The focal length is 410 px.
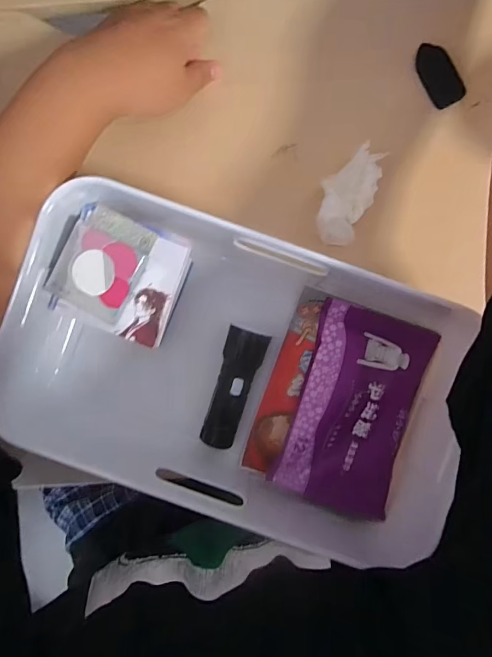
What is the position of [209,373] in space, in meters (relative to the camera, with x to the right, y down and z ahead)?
(-0.030, 0.037, 0.345)

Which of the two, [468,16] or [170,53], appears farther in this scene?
[468,16]

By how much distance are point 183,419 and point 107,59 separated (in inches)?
10.12

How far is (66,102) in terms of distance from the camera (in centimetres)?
24.8

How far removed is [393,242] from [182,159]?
7.03 inches

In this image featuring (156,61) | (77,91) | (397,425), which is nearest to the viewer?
(77,91)

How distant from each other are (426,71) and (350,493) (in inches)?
13.22

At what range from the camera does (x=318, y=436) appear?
0.312 m

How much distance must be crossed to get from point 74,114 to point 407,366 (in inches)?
11.16

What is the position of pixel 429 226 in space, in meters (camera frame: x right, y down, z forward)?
(0.146, -0.080, 0.326)

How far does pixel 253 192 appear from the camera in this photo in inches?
13.12

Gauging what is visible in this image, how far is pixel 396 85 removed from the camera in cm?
33.8

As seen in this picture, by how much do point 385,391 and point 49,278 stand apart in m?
0.255

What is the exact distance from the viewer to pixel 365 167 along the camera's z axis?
0.311 metres

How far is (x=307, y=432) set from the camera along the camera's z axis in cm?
30.9

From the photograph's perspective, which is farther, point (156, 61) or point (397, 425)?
point (397, 425)

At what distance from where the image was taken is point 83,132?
25.6cm

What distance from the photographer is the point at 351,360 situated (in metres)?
0.313

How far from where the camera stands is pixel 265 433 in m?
0.333

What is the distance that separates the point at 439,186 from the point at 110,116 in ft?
0.819

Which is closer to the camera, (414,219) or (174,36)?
(174,36)

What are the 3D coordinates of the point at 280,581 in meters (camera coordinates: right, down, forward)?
(0.029, 0.217, 0.354)

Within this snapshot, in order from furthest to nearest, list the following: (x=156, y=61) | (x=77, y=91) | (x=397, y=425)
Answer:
(x=397, y=425)
(x=156, y=61)
(x=77, y=91)
